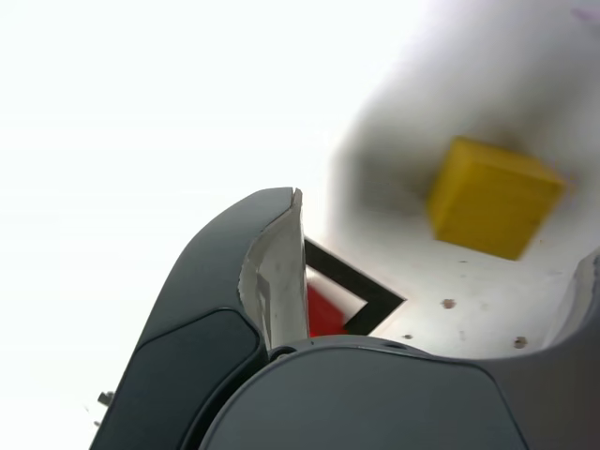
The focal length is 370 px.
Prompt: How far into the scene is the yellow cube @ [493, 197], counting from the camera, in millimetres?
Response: 156 mm.

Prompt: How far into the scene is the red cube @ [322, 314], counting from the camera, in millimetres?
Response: 235 mm.

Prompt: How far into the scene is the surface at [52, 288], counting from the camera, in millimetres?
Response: 294 mm.

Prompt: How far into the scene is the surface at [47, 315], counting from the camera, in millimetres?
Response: 312 mm.

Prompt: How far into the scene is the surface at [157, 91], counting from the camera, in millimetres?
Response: 201 mm.

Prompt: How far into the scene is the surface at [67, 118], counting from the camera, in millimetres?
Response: 219 mm.

